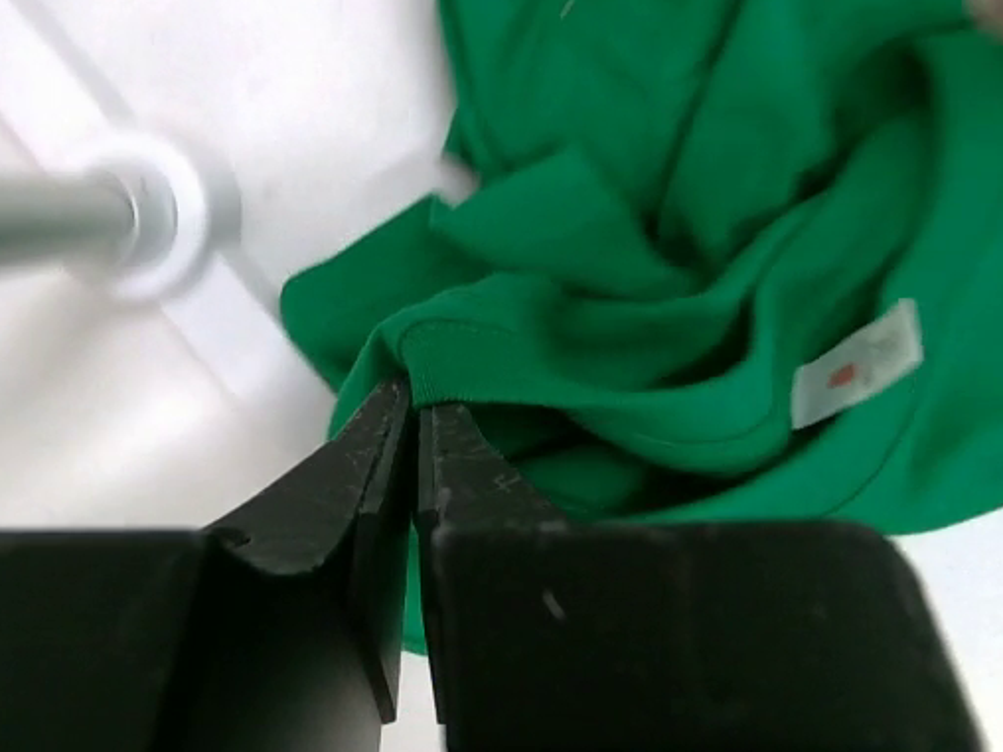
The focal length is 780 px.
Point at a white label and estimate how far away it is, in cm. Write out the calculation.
Pixel: (855, 362)
Edges: (791, 413), (919, 327)
Size in pixels = sqrt((919 - 791)**2 + (413 - 327)**2) = 154 px
Physical size ~ 3.9 cm
Distance = focal length * physical size / size in pixels = 780 * 3.9 / 154 = 19.8 cm
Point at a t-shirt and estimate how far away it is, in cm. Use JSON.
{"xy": [697, 121], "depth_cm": 20.6}
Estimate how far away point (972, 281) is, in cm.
20.4
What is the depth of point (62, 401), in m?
0.291
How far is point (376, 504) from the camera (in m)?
0.087
